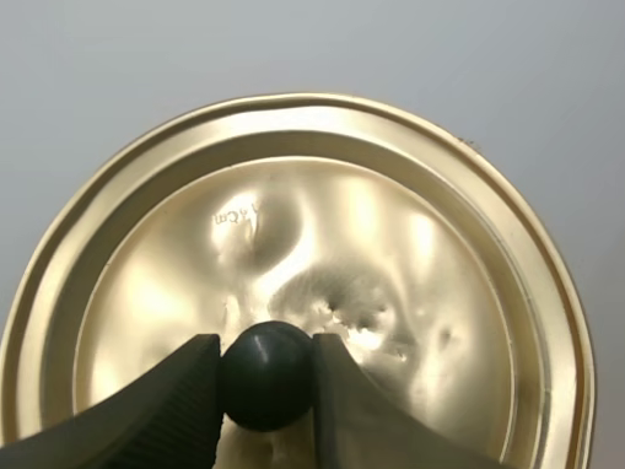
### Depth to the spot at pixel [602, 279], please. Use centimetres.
Approximately 43.6 centimetres.

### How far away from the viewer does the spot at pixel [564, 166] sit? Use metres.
Approximately 0.407 metres.

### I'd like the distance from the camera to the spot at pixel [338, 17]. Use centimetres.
Approximately 38.6 centimetres.

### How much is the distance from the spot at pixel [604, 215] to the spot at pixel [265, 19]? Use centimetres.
Approximately 33.8 centimetres.

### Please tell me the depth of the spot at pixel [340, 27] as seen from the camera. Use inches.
Approximately 15.3 inches.

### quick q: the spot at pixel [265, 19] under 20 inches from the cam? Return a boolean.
True

